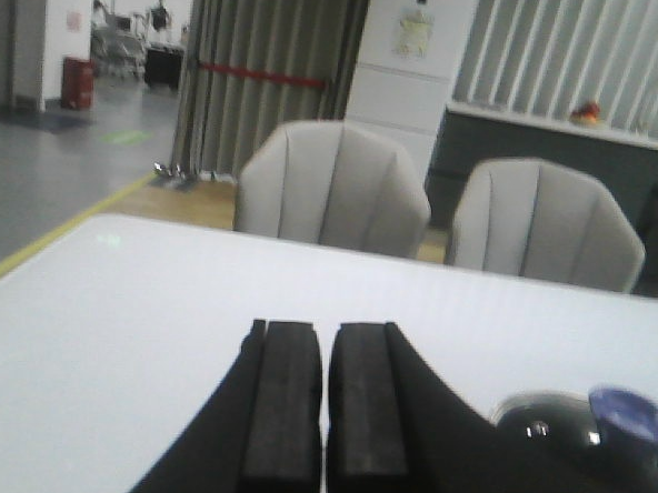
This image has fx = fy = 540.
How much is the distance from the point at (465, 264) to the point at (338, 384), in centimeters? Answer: Close to 130.4 cm.
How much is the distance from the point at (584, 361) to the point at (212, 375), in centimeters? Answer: Close to 49.0 cm.
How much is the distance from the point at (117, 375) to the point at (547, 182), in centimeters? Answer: Close to 122.9 cm.
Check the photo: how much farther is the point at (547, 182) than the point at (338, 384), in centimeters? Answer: About 133.6 cm.
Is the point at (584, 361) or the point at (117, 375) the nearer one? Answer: The nearer one is the point at (117, 375).
